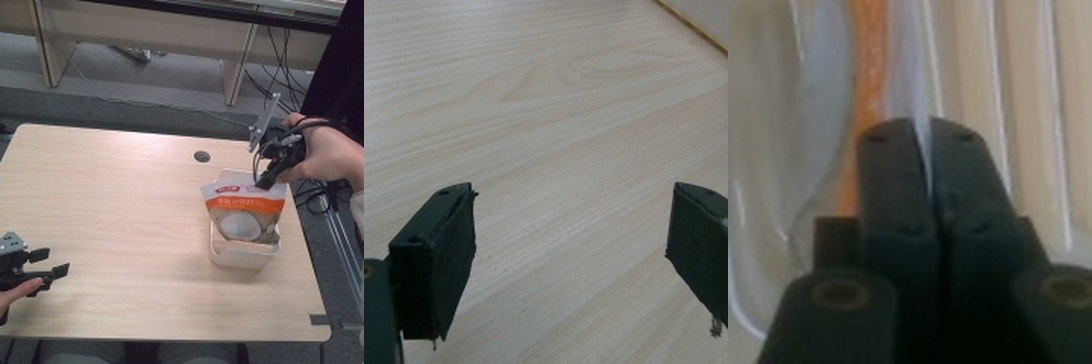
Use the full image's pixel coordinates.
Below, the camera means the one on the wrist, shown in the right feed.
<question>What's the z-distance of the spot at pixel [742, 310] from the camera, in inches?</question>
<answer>I'd estimate 10.3 in.</answer>
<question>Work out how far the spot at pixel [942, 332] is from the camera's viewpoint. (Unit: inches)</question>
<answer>3.2 in, roughly.</answer>
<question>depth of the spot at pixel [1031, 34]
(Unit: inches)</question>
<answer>It's about 13.1 in away.</answer>
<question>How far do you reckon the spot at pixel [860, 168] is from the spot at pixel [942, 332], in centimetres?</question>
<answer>approx 2.6 cm</answer>
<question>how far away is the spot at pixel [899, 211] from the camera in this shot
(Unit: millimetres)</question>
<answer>86 mm, roughly.</answer>
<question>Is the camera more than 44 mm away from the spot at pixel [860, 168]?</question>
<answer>Yes</answer>
